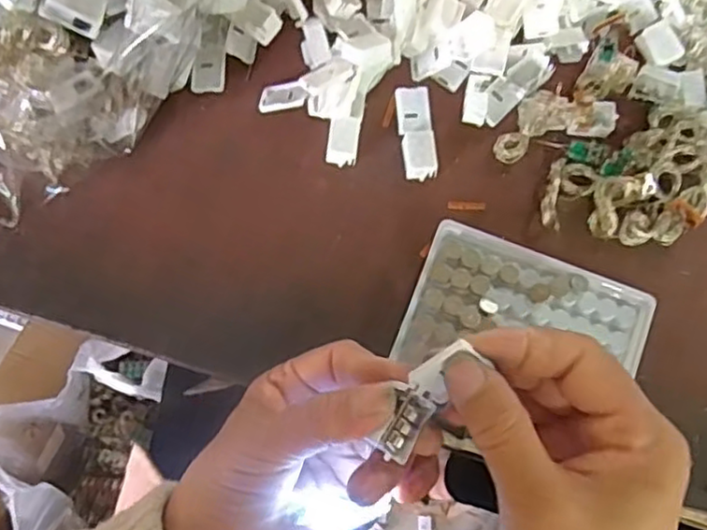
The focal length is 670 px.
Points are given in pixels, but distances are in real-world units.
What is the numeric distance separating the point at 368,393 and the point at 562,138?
0.795 feet

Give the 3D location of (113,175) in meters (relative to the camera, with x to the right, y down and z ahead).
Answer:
(-0.136, -0.050, 0.386)

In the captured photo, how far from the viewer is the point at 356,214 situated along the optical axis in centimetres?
40.0

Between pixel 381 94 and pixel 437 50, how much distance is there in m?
0.043

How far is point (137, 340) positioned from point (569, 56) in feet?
1.031

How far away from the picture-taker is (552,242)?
395 millimetres

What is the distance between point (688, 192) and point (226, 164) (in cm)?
27.1

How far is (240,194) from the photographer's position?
0.396m

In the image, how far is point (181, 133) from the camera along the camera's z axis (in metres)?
0.401

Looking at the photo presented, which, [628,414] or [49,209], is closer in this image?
[628,414]

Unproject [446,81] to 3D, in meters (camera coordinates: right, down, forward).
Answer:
(0.057, -0.112, 0.422)

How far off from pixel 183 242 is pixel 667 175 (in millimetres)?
281

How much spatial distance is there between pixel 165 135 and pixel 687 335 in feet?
1.058

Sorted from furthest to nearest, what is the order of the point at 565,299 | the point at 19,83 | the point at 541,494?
the point at 565,299 → the point at 19,83 → the point at 541,494

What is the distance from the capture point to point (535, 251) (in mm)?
390

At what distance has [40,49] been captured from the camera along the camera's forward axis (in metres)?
0.335

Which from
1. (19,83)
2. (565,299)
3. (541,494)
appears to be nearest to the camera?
(541,494)

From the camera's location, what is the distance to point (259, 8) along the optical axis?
0.404m

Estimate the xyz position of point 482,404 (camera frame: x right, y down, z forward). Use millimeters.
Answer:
(45, 49, 232)

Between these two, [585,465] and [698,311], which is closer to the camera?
[585,465]

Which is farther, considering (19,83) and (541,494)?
(19,83)

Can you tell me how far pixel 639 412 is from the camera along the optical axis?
22.3 cm

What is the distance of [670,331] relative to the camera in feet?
1.253
